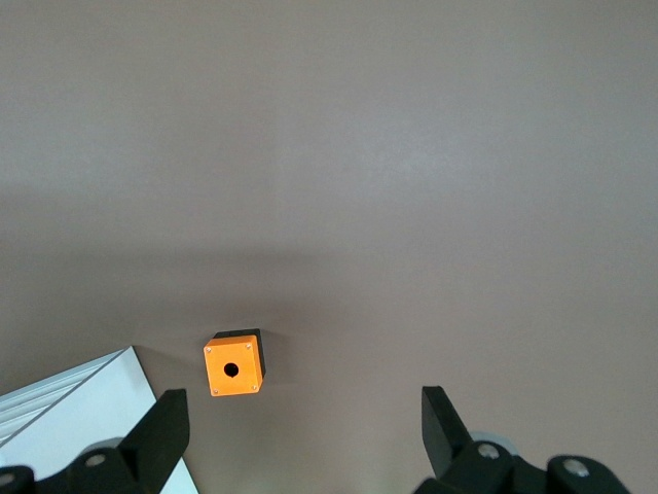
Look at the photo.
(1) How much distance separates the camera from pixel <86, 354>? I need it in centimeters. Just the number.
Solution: 64.9
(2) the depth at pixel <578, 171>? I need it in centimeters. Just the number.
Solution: 59.7
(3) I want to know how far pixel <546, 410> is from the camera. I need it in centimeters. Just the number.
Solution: 65.2
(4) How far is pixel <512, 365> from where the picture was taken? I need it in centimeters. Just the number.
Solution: 64.2
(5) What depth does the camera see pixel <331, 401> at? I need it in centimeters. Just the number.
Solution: 65.6
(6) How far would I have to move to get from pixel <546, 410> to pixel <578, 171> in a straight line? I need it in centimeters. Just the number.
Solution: 38.8
